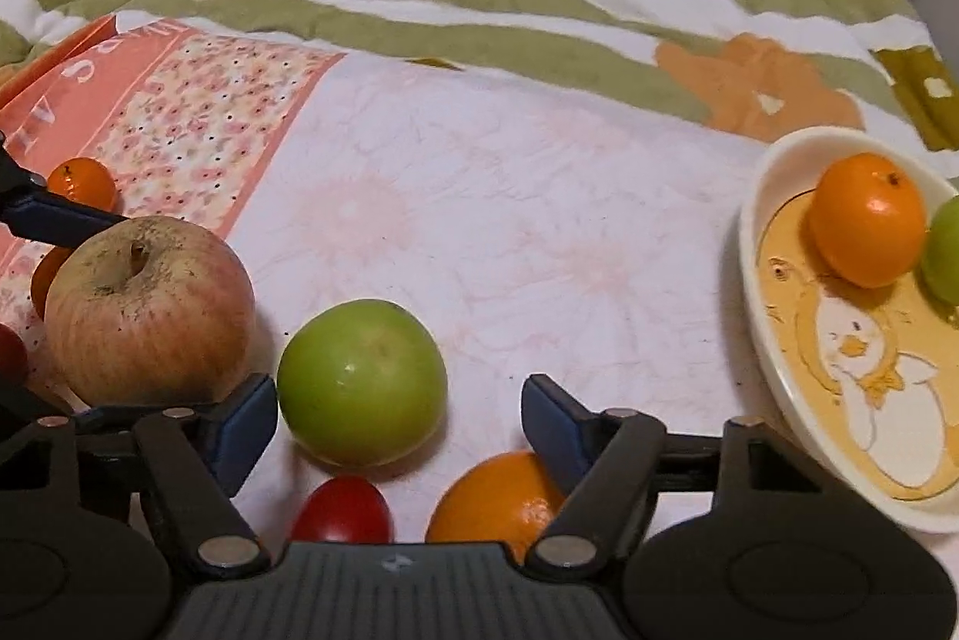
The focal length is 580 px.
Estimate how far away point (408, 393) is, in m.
0.16
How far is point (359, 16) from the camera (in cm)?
66.3
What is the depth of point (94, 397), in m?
0.15
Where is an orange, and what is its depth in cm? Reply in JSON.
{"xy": [867, 211], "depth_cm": 17.7}
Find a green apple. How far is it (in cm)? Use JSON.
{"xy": [362, 374], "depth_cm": 15.8}
